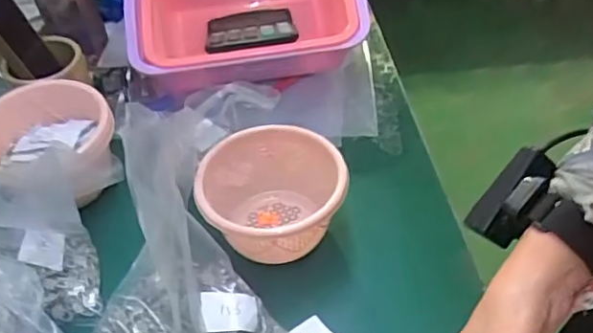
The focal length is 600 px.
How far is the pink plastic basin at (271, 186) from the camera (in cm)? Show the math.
Opposite edges: (193, 192), (347, 192)
True size ≈ 16.4 cm
Size in pixels = 347 - 193 = 154 px
Depth = focal length * true size / size in pixels = 600 * 16.4 / 154 = 63.9 cm
